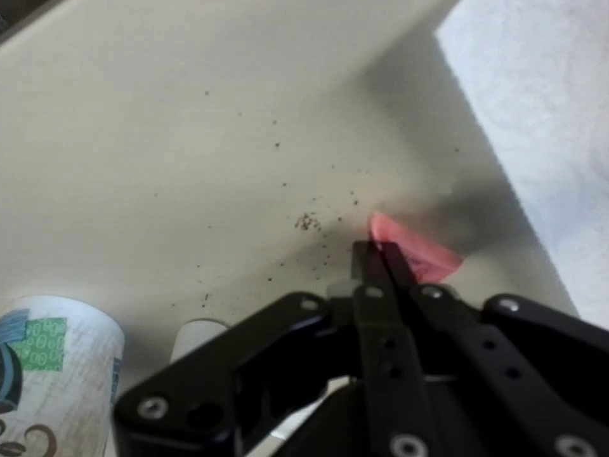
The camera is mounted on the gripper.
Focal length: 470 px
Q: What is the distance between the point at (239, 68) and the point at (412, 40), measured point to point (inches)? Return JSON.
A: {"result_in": 2.0}
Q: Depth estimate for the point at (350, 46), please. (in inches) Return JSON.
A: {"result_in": 5.3}
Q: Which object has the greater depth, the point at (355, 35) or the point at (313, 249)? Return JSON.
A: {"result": "point at (313, 249)"}
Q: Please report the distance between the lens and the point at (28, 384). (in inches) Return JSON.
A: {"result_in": 7.0}
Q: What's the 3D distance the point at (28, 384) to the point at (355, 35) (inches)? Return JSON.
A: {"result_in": 6.9}
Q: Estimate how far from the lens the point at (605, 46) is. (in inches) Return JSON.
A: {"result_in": 5.2}
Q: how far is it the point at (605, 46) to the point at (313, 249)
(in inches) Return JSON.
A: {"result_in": 4.6}
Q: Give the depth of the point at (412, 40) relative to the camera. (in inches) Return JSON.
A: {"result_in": 5.2}
